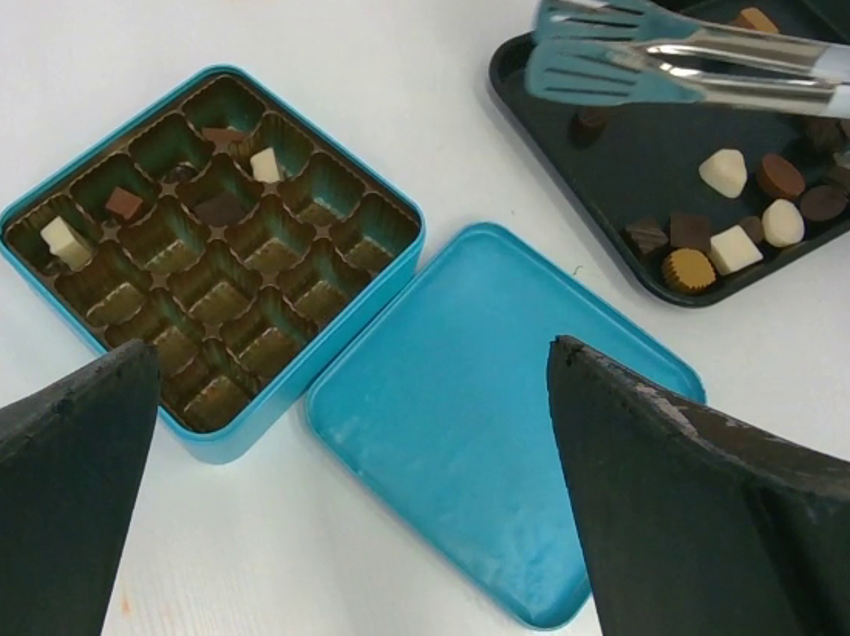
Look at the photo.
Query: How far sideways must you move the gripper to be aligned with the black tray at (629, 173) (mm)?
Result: right: 199
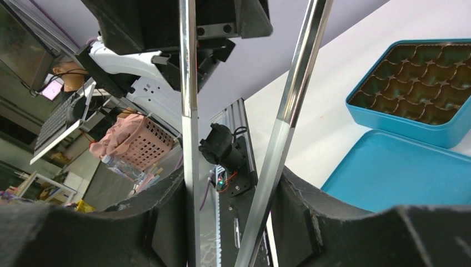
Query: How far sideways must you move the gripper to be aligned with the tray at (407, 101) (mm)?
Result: right: 304
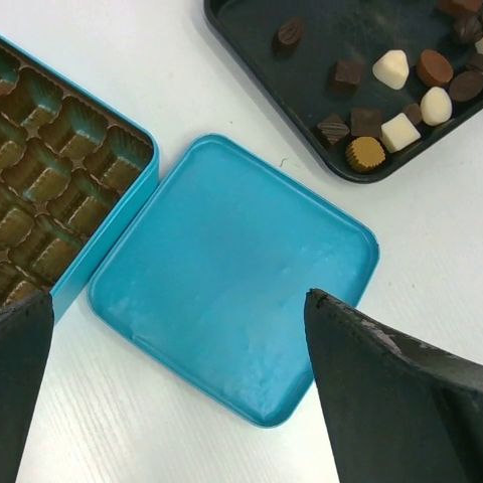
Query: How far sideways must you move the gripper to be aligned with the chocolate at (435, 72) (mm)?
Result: right: 235
